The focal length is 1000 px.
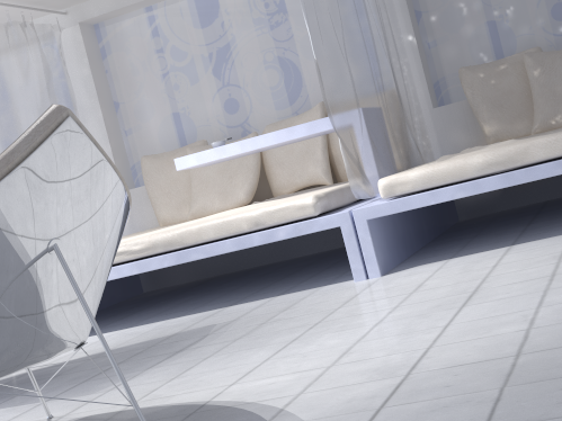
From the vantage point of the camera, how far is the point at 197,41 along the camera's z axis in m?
6.72

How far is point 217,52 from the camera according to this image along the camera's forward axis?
6.68 meters

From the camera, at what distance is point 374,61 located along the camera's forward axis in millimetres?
5258

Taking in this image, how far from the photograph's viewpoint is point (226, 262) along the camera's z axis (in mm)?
6610

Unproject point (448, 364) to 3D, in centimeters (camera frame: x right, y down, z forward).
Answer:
(37, 34, 218)

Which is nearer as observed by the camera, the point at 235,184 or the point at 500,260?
the point at 500,260

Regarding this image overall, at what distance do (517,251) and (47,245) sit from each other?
217 centimetres

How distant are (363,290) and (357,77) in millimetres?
1398

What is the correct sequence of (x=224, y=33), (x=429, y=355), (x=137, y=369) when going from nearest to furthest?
(x=429, y=355) → (x=137, y=369) → (x=224, y=33)

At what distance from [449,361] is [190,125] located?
480 cm

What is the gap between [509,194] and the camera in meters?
5.95

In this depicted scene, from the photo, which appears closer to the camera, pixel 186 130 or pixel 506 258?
pixel 506 258

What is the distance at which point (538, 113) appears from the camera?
559 cm

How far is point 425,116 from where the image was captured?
19.9ft

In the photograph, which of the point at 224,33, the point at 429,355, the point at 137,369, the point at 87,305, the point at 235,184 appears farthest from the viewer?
the point at 224,33

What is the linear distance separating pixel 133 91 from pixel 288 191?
1456 mm

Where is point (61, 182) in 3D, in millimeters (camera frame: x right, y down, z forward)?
(-474, -60, 2171)

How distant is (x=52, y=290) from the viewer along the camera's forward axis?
7.43 ft

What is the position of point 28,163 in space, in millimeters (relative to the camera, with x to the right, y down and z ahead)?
(-522, -97, 2079)

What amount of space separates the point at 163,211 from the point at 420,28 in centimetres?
202

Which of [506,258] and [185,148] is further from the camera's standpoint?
[185,148]

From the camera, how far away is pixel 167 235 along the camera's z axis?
4.49 meters

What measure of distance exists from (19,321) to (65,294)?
0.45 feet
